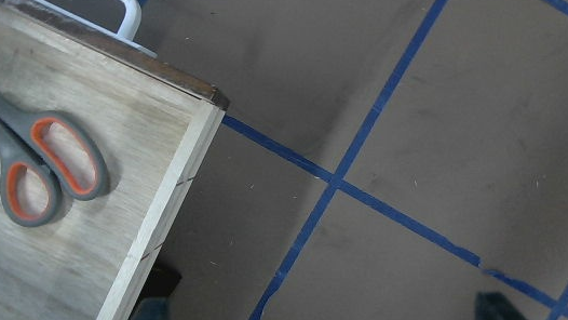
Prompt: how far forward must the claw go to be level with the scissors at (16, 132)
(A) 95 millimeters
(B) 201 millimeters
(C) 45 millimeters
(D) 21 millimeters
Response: (B) 201 millimeters

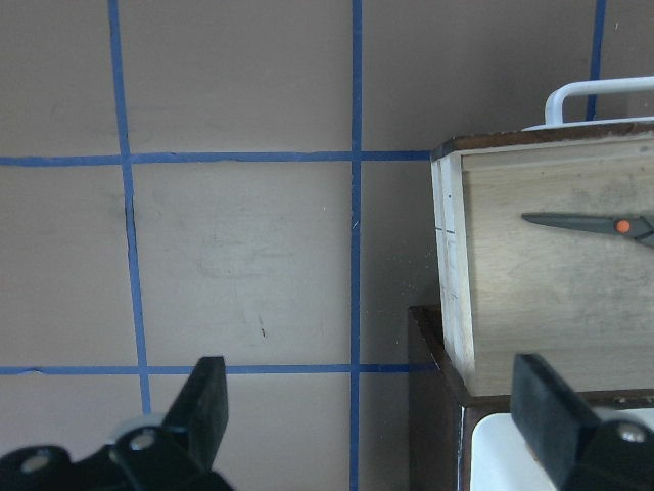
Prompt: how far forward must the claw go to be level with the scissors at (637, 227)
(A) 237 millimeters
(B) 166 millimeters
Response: (A) 237 millimeters

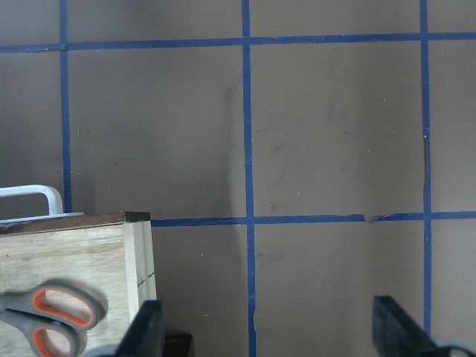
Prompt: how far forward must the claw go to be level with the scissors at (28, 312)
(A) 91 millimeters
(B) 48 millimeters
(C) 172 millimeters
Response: (C) 172 millimeters

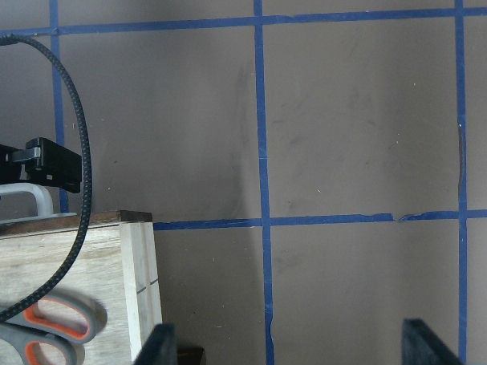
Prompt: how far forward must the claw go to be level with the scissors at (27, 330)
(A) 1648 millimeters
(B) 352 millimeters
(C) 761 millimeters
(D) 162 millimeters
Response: (D) 162 millimeters

